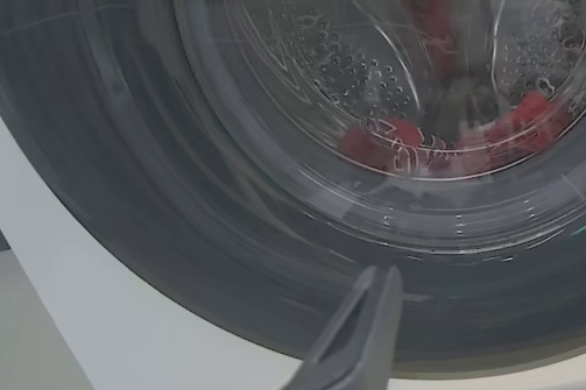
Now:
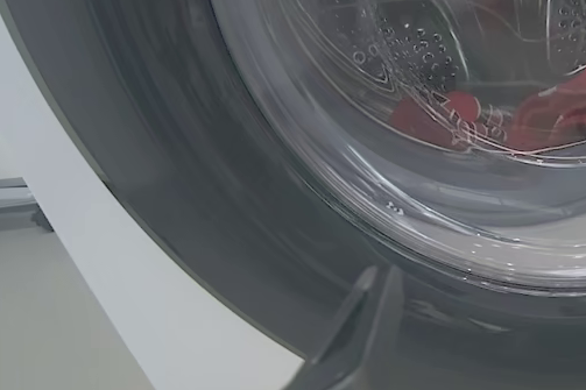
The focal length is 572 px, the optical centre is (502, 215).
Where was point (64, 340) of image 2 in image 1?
[8, 360]
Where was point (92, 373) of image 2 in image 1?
out of view
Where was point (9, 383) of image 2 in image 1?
out of view
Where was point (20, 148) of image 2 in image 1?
out of view
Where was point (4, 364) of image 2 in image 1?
out of view
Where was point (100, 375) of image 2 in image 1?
out of view
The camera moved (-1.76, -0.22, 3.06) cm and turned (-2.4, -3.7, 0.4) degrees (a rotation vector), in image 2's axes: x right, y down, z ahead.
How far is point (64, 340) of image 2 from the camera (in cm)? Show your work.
Same point in image 1: (8, 360)
Lens distortion: too large to triangulate
Depth by eye ≈ 71.6 cm
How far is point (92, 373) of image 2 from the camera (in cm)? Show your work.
Same point in image 1: out of view, so can't triangulate
Depth by eye ≈ 67.4 cm
